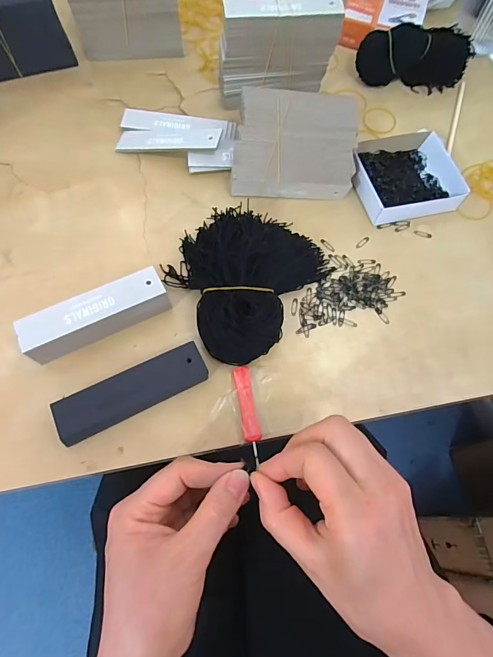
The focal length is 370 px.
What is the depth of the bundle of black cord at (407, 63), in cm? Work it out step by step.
Edges: (359, 46), (473, 57)
Actual span ≈ 15.3 cm
Span in the image = √((473 - 359)² + (57 - 46)²) = 115 px
Depth = focal length · actual span / span in the image = 370 · 15.3 / 115 = 49.2 cm
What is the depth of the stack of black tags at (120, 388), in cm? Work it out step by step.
Edges: (55, 428), (203, 359)
Actual span ≈ 13.9 cm
Span in the image = √((203 - 55)² + (428 - 359)²) = 163 px
Depth = focal length · actual span / span in the image = 370 · 13.9 / 163 = 31.6 cm
